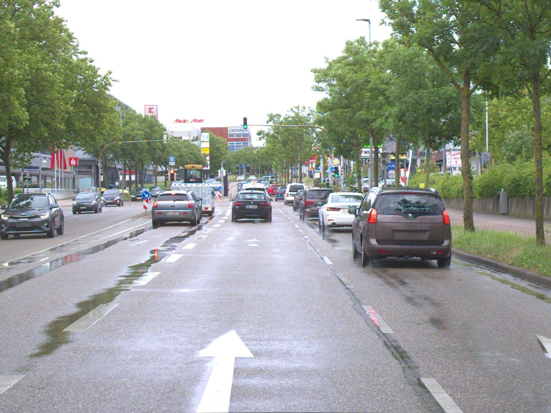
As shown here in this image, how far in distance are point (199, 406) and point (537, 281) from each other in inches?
516

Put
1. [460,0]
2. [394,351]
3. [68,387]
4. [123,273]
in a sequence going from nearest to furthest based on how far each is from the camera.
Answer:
1. [68,387]
2. [394,351]
3. [123,273]
4. [460,0]

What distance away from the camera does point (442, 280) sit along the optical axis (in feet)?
66.7

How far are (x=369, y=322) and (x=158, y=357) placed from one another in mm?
3527

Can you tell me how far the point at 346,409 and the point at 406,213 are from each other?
14.9 meters

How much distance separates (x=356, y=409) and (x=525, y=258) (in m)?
15.5

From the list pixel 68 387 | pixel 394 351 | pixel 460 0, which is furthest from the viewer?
pixel 460 0

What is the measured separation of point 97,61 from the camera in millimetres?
64460

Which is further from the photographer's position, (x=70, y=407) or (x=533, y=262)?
(x=533, y=262)

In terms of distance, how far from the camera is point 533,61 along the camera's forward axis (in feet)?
76.2

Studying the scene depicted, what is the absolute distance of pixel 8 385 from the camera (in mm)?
9198

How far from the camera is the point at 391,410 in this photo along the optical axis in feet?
27.4

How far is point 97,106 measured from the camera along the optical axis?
64386 millimetres

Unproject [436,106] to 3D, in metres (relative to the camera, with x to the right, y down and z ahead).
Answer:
(5.35, -3.30, 39.12)

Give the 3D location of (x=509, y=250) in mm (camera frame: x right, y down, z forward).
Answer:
(5099, 953, 25699)

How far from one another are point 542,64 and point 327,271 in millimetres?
5714

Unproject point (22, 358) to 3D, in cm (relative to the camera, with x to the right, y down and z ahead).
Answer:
(-230, 137, 1075)

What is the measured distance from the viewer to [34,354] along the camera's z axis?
437 inches

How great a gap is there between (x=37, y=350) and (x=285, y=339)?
250 centimetres

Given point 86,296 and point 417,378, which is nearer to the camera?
point 417,378

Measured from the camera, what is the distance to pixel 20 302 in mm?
15977

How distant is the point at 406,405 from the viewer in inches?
335

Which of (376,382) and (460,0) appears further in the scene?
(460,0)
